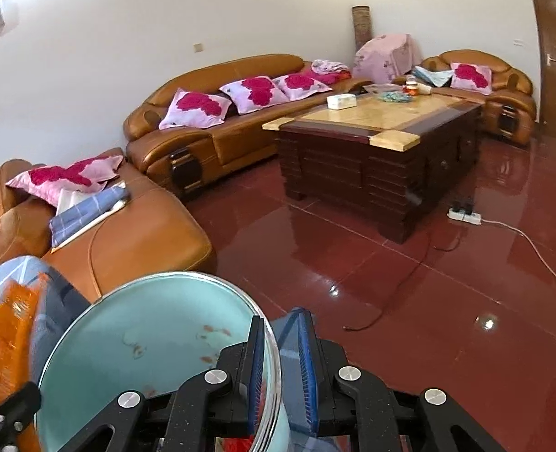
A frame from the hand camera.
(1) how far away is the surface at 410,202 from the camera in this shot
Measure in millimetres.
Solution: Roughly 1033 mm.
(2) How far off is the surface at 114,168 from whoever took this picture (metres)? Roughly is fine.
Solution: 1.69 m from the camera.
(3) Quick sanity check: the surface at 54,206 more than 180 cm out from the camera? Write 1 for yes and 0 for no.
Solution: 0
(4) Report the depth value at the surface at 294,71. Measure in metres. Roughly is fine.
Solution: The surface at 294,71 sits about 2.65 m away.
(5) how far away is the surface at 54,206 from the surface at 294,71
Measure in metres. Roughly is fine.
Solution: About 2.52 m.
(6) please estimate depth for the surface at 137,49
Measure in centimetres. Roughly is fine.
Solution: 200 cm or so.
